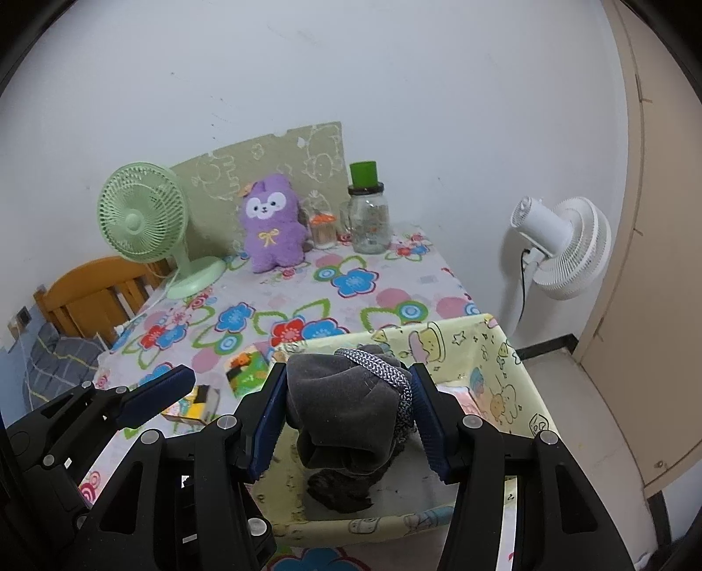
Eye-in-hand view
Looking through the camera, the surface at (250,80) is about 0.433 metres away.
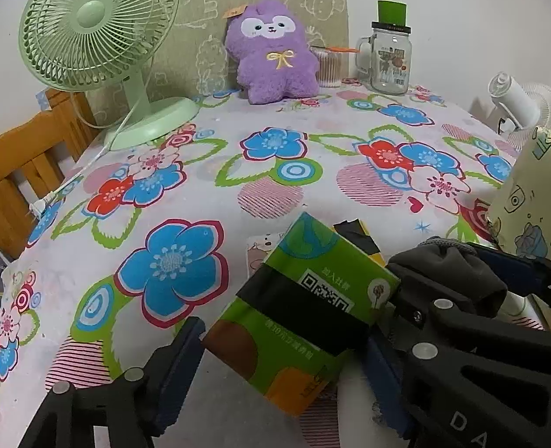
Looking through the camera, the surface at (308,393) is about 0.093 metres away.
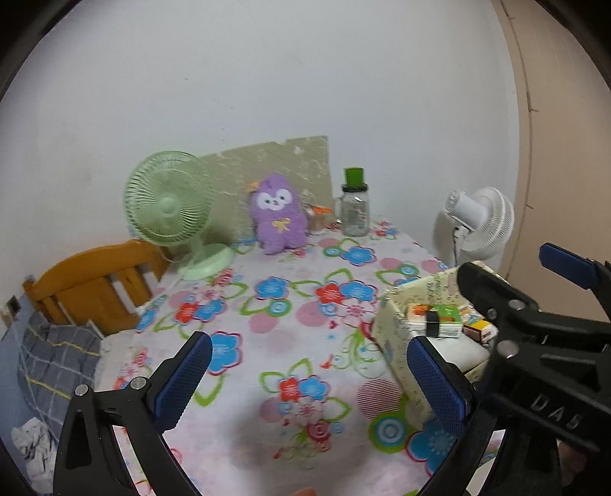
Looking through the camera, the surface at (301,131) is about 0.606 metres away.
